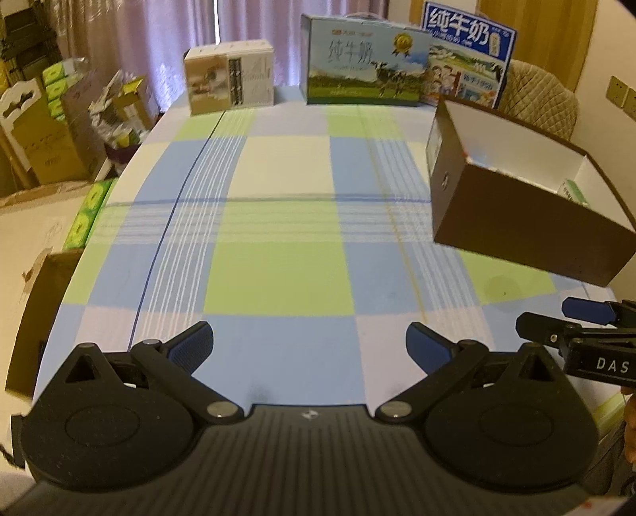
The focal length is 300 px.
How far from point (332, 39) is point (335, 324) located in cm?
53.1

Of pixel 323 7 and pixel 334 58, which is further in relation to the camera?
pixel 323 7

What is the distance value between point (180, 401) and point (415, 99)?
2.424 ft

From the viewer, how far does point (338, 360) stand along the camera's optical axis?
24.7 centimetres

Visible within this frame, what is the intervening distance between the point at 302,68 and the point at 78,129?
869mm

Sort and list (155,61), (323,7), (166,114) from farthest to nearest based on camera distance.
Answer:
(155,61)
(323,7)
(166,114)

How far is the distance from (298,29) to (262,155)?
1.222 metres

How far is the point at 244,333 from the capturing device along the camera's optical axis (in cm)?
26.0

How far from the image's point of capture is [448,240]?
1.100 ft

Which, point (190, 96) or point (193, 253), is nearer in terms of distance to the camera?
point (193, 253)

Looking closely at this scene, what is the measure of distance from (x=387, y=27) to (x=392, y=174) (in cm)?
34.4

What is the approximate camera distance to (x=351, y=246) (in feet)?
1.104

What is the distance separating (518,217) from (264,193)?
0.323 metres

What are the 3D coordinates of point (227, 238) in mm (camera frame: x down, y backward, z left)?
(-17, -336, 96)

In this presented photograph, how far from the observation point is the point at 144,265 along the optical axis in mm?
304

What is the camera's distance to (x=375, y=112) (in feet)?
1.915

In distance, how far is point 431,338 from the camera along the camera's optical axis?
109 millimetres

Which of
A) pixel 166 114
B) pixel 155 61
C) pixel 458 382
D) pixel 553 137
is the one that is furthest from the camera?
pixel 155 61

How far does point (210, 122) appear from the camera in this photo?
526 mm

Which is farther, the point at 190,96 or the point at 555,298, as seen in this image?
the point at 190,96

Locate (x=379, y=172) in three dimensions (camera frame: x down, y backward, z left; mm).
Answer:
(-123, -435, -106)

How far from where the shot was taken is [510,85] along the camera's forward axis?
0.583 m

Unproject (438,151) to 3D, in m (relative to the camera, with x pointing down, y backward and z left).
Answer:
(-0.146, -0.383, -0.185)
